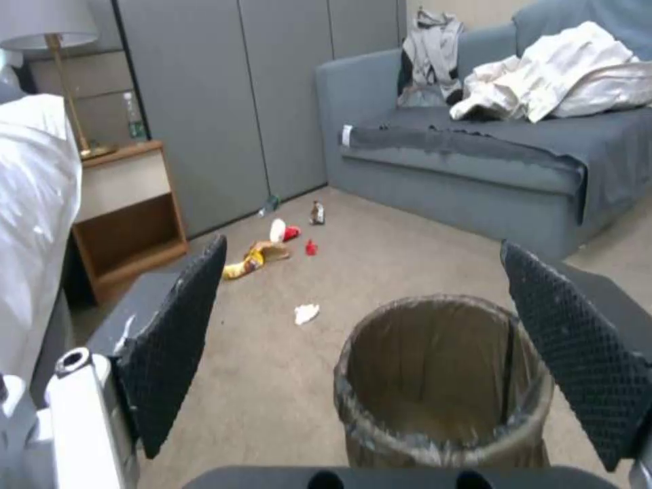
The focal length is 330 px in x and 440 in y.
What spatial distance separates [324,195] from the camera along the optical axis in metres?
1.98

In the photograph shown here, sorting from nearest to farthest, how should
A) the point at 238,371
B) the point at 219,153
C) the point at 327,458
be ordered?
the point at 327,458 → the point at 238,371 → the point at 219,153

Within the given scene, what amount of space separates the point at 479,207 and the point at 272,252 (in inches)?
32.88

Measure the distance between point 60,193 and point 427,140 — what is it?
124.4cm

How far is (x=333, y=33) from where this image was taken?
191.3cm

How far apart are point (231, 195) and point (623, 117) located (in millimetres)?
1676

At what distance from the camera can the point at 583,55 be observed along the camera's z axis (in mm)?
1098

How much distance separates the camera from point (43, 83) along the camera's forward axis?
4.466 feet

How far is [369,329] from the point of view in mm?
520

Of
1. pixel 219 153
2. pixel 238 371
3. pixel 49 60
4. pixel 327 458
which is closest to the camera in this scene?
pixel 327 458

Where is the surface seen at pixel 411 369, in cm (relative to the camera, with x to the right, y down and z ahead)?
(14.3, 14.8, 55.7)

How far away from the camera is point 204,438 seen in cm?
73.7

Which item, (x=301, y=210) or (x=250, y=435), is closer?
(x=250, y=435)

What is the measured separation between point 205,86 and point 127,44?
35.0cm

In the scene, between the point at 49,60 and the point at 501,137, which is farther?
the point at 49,60

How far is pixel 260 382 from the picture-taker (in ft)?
2.80

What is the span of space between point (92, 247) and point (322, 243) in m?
1.02

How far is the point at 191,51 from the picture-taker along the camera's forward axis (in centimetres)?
159.2

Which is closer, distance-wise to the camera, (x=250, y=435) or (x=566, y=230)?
(x=250, y=435)

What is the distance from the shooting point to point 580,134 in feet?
3.24

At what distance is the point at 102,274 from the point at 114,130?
0.50 meters

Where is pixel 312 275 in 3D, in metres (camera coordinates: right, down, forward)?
(-0.048, 0.067, 1.249)

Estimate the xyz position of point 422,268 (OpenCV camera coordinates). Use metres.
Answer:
(0.336, 0.044, 1.158)
